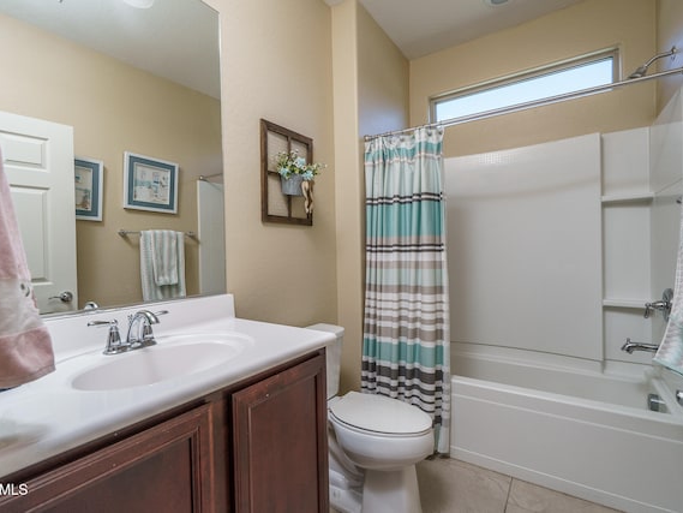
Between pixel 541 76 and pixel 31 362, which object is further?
pixel 541 76

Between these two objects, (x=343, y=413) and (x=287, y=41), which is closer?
(x=343, y=413)

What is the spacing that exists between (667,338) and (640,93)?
1.69m

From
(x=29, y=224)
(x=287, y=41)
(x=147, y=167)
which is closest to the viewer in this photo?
(x=29, y=224)

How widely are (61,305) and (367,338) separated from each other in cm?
152

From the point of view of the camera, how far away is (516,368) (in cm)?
230

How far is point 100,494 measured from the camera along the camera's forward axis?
512 mm

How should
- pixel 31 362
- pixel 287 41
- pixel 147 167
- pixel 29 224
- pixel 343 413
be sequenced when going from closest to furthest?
pixel 31 362 → pixel 29 224 → pixel 147 167 → pixel 343 413 → pixel 287 41

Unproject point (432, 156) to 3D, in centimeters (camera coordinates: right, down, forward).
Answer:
(52, -57, 186)

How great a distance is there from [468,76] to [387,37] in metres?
0.71

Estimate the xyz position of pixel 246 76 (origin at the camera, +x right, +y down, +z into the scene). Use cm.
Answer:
(-44, -84, 145)

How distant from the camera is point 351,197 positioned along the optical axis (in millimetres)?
2024

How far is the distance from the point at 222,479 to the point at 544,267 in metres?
2.34

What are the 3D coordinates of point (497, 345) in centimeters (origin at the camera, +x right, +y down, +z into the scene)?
(114, 66, 241)

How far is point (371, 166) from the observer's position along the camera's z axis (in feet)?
6.57

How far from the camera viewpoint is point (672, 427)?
4.54ft

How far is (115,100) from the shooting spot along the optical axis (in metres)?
1.01

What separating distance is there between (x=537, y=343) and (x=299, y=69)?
2.36 metres

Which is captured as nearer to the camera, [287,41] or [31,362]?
[31,362]

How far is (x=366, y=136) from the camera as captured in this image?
2029mm

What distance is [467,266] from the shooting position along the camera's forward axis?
8.27 feet

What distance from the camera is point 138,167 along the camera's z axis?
1.07 metres

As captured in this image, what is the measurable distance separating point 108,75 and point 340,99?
1.35 m
